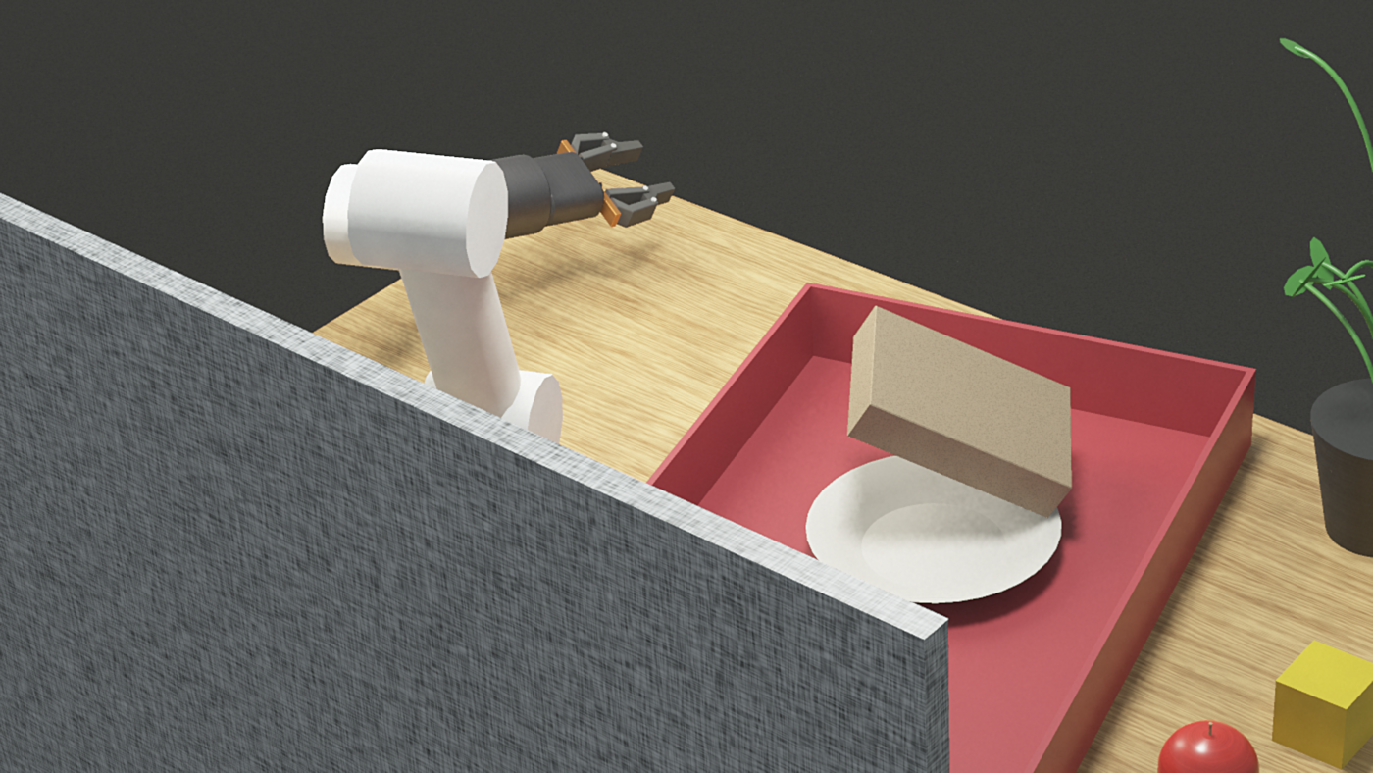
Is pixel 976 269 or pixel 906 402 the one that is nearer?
pixel 906 402

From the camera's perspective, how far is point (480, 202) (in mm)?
2194

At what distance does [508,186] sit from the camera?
8.600 feet

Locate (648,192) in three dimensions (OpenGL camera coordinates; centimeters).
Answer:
(-3.4, 17.6, -271.6)

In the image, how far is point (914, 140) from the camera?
14.448ft

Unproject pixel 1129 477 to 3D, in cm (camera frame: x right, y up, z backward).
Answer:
(36.3, -7.4, -244.8)

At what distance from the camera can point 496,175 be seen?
2.221 metres

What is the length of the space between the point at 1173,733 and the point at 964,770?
0.156m

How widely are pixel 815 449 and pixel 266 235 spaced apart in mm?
1928

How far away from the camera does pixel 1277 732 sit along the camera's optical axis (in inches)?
85.12

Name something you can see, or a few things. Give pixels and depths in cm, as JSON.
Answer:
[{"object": "box", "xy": [960, 412], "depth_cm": 235.0}, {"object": "plate", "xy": [926, 534], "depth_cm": 239.2}]

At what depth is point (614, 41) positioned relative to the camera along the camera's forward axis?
15.513 feet

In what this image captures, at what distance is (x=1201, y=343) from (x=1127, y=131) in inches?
22.88

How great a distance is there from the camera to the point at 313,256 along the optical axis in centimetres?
422.2

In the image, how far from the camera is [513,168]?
2.636m

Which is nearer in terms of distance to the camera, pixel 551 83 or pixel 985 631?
pixel 985 631

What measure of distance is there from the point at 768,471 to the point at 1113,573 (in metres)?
0.312

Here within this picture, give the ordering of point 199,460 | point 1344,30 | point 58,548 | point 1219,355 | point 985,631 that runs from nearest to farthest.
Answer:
1. point 199,460
2. point 58,548
3. point 985,631
4. point 1219,355
5. point 1344,30
